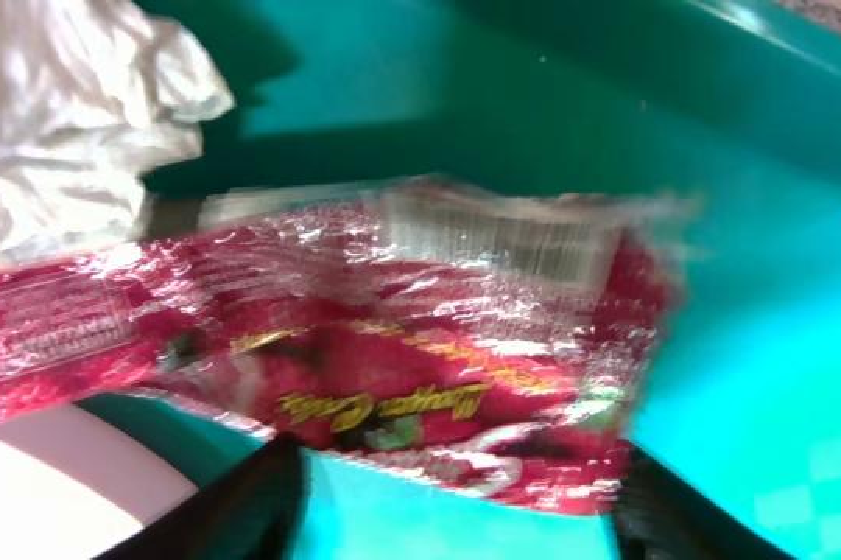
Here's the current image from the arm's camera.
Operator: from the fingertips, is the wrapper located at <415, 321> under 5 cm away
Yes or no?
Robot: Yes.
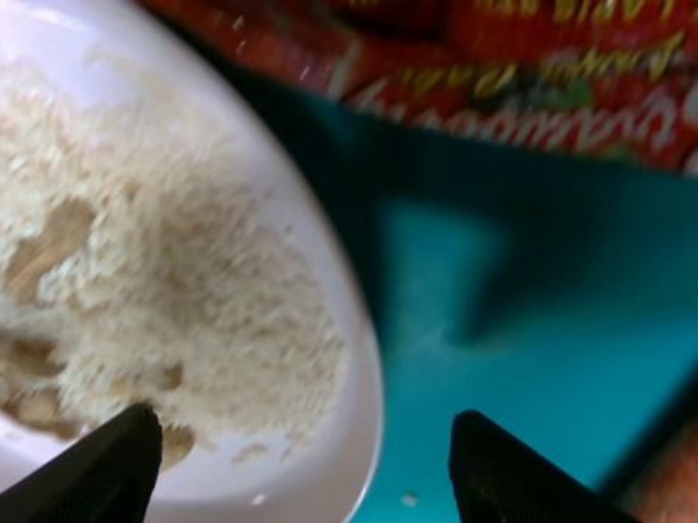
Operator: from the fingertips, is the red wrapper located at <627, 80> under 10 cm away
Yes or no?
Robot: Yes.
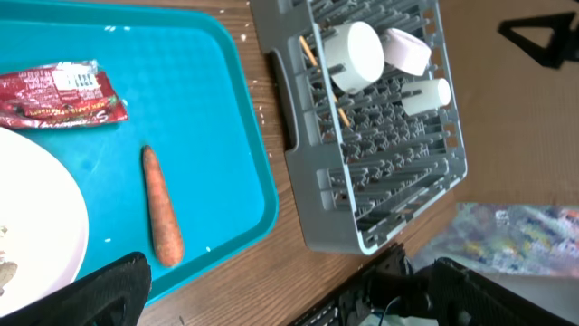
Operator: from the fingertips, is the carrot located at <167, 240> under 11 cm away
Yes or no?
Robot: No.
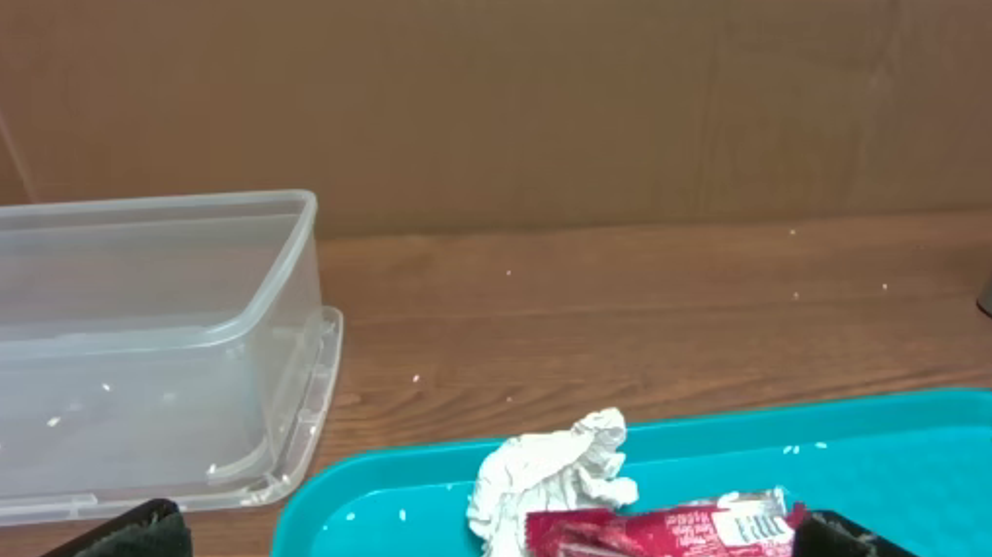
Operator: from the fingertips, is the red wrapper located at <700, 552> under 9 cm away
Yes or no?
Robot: No.
